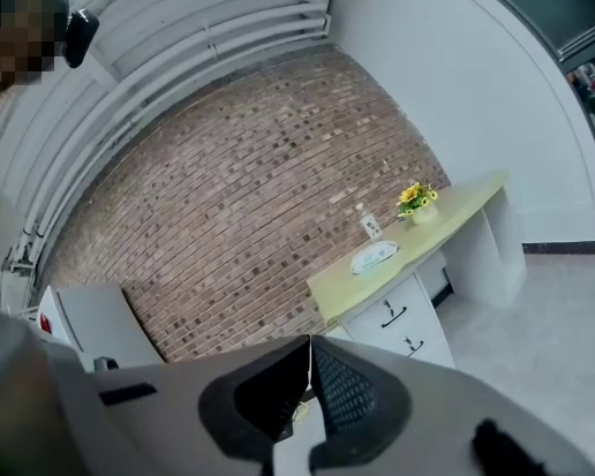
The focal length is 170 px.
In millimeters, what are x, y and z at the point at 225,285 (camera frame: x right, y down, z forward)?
(-465, 297, 1057)

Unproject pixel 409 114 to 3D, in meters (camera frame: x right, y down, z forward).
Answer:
(0.940, -1.089, 1.175)

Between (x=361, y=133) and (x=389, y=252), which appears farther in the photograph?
(x=361, y=133)

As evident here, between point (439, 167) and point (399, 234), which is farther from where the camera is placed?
point (439, 167)

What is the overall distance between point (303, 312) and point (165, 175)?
4.561ft

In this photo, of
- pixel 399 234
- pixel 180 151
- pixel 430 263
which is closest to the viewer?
pixel 399 234

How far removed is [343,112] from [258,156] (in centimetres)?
74.0

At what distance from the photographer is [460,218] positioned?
0.486 metres

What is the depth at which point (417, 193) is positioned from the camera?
0.637 m

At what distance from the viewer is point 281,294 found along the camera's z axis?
1.061 metres

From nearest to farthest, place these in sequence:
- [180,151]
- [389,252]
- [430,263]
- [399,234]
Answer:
[389,252] → [399,234] → [430,263] → [180,151]

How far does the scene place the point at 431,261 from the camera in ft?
3.171

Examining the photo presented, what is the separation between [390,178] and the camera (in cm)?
114.8

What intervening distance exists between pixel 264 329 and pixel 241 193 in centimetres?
89.6

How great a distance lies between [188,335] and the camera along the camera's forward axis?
1.021 meters

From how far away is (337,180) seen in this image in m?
1.132

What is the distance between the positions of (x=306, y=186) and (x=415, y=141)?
103.9 cm

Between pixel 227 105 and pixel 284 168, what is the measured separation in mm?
745

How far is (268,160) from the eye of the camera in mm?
1130

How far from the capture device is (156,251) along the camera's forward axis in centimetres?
106.5

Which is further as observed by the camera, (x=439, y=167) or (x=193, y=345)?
(x=439, y=167)

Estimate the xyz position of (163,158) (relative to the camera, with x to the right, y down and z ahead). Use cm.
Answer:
(-103.0, -62.2, 112.2)

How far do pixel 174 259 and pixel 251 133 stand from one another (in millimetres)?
1025
